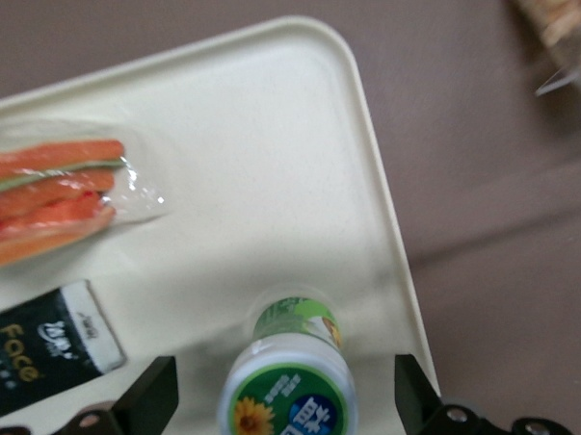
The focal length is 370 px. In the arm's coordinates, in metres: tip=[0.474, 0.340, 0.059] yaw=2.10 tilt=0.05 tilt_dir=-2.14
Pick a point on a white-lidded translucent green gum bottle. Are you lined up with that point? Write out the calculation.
White-lidded translucent green gum bottle: at (287, 408)
Going straight down, the gripper lands at: (289, 358)
Offset right in the picture ≈ 0.001 m
Offset up in the picture ≈ -0.011 m
Picture right, in the arm's axes = (cos(yaw), sin(yaw)) = (cos(2.10), sin(2.10)) = (-0.505, 0.863)
Picture up, in the arm's axes = (-sin(yaw), cos(yaw)) = (-0.863, -0.505)
Move = offset right × picture right + offset up × picture up = 0.001 × (-0.505, 0.863) + (-0.011) × (-0.863, -0.505) = (0.009, 0.006) m
New position = tip + move = (0.474, 0.340) + (0.009, 0.006) = (0.483, 0.346) m
Length of the move = √(0.009² + 0.006²) = 0.011 m
Lined up (within 0.02 m)? 0.011 < 0.02, so yes
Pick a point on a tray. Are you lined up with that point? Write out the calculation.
Tray: at (275, 185)
Going straight down, the gripper lands at: (289, 358)
Offset right in the picture ≈ -0.012 m
Offset up in the picture ≈ 0.075 m
Picture right, in the arm's axes = (cos(yaw), sin(yaw)) = (cos(2.10), sin(2.10)) = (-0.505, 0.863)
Picture up, in the arm's axes = (-sin(yaw), cos(yaw)) = (-0.863, -0.505)
Move = offset right × picture right + offset up × picture up = -0.012 × (-0.505, 0.863) + 0.075 × (-0.863, -0.505) = (-0.059, -0.048) m
New position = tip + move = (0.474, 0.340) + (-0.059, -0.048) = (0.415, 0.292) m
Length of the move = √((-0.059)² + (-0.048)²) = 0.076 m
Lined up (within 0.02 m)? 0.076 ≥ 0.02, so no
